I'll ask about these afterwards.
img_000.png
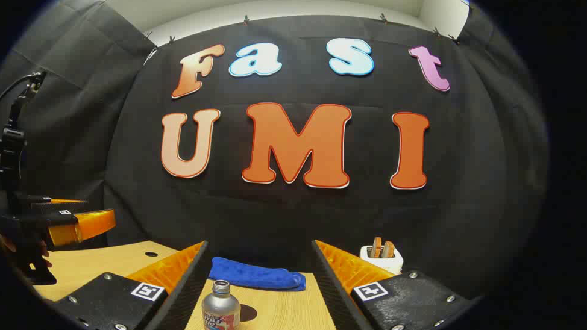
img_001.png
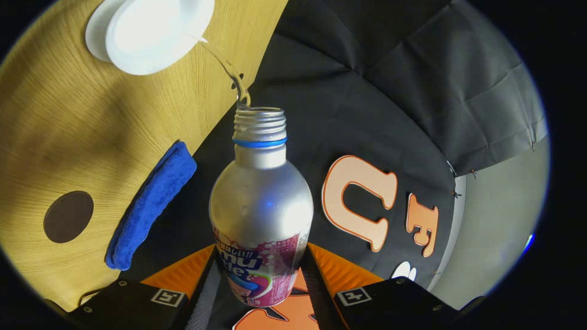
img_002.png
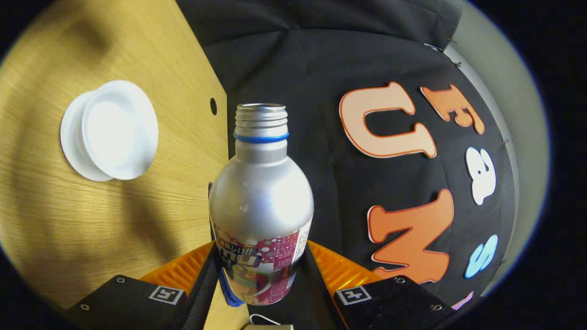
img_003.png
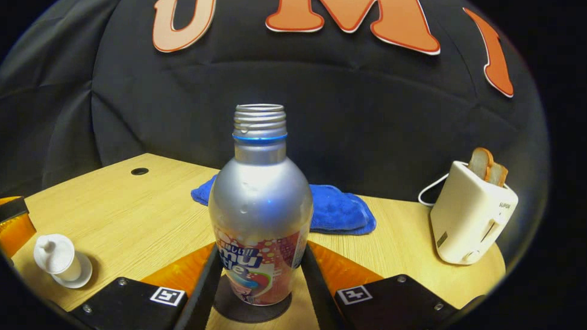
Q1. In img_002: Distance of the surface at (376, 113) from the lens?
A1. 0.473m

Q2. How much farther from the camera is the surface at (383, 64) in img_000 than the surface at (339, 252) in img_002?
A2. 0.223m

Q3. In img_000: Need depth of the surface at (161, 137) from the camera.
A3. 0.581m

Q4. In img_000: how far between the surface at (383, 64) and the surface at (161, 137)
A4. 0.912m

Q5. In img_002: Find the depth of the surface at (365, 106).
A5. 0.483m

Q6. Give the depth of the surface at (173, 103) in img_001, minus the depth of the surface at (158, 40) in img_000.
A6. -0.539m

